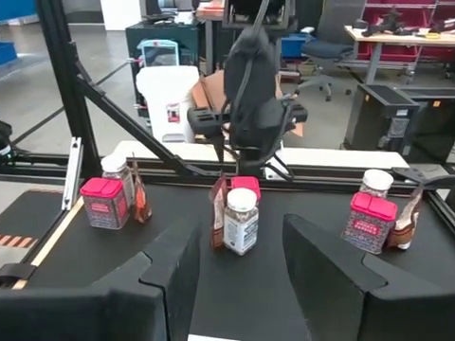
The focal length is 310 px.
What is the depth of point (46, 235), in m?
0.555
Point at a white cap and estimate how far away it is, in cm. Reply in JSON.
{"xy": [242, 195], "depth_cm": 47.6}
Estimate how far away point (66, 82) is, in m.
0.578
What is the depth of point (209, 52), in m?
2.803
